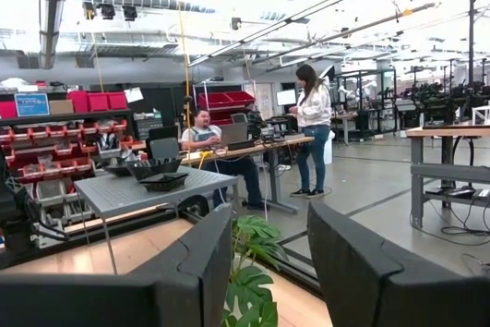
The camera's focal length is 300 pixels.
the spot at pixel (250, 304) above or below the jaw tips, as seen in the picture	below
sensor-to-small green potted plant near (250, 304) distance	328 mm
